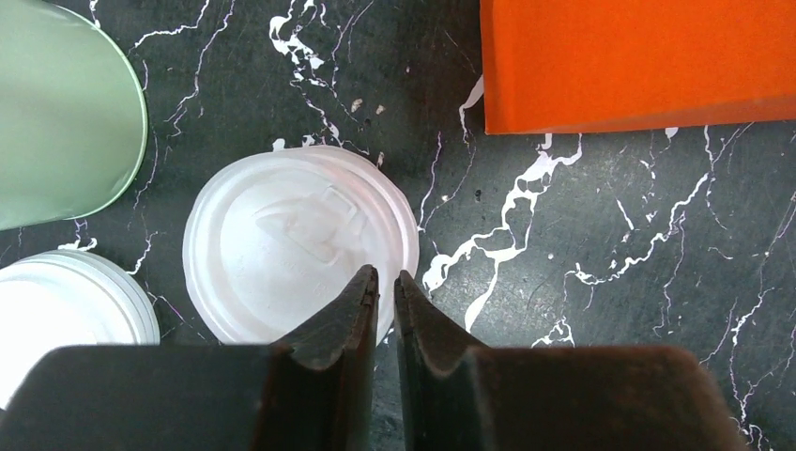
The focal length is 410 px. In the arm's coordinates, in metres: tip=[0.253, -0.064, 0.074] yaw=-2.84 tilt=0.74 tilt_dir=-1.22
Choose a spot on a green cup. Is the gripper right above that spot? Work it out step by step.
Green cup: pixel (73, 107)
Going straight down, the gripper lands at: (387, 263)
Offset right in the image ≈ -0.125 m
Offset up in the image ≈ 0.063 m
Image right, in the arm's axes = (cos(yaw), sin(yaw)) = (cos(-2.84), sin(-2.84)) = (-0.955, -0.297)
Image up, in the arm's axes = (-sin(yaw), cos(yaw)) = (0.297, -0.955)
Move = offset right × image right + offset up × image up = -0.125 × (-0.955, -0.297) + 0.063 × (0.297, -0.955) = (0.138, -0.023) m
New position = tip + move = (0.253, -0.064) + (0.138, -0.023) = (0.391, -0.087) m
Distance to move = √(0.138² + (-0.023)²) = 0.140 m
Lined up (within 0.02 m)? 0.140 ≥ 0.02, so no
